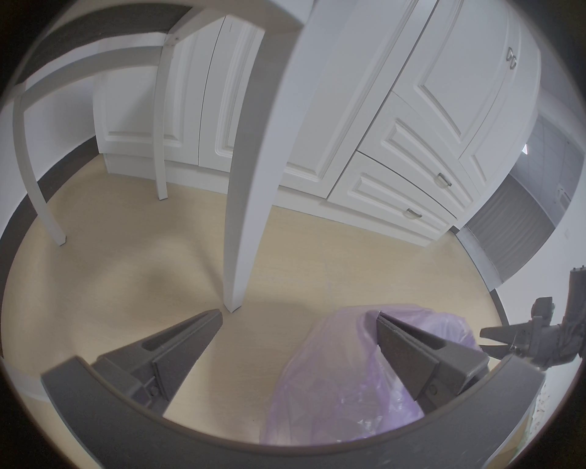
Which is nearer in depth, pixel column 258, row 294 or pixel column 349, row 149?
Pixel column 258, row 294.
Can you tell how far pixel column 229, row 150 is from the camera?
14.4 inches.
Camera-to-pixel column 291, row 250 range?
16.9 inches.
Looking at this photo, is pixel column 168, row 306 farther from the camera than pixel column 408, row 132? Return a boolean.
False
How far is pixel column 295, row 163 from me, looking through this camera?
16.2 inches.
